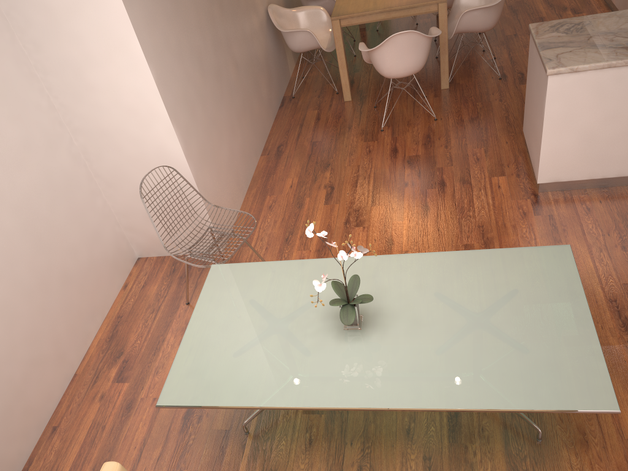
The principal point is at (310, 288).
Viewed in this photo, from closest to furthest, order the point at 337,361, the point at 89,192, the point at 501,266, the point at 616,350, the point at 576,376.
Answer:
the point at 576,376
the point at 337,361
the point at 501,266
the point at 616,350
the point at 89,192

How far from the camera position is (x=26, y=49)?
313 cm

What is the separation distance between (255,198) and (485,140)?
1952 mm

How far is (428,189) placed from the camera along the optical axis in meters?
4.11

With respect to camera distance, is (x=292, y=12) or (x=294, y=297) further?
(x=292, y=12)

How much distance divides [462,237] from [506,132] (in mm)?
1381

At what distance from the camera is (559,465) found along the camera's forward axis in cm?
242

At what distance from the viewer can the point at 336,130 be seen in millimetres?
5055

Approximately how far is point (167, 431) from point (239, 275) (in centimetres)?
95

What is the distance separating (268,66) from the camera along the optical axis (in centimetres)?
538

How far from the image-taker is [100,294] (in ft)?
12.2

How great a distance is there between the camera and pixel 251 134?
15.7ft

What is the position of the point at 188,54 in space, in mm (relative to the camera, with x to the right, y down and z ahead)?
(-810, -1558, 3616)

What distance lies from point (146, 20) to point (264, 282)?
5.48 feet

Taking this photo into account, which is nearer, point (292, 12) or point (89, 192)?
point (89, 192)

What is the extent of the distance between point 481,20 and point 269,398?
4153 millimetres

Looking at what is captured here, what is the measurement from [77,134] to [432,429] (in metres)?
2.82

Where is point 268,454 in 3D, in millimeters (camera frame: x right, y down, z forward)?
(-213, 847, 2752)

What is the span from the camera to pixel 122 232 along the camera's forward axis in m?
4.03

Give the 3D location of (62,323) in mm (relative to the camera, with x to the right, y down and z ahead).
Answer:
(-1534, 219, 3350)

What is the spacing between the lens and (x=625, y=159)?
3540 mm

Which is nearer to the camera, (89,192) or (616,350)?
(616,350)

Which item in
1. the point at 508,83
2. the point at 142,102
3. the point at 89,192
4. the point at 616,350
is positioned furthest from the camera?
the point at 508,83
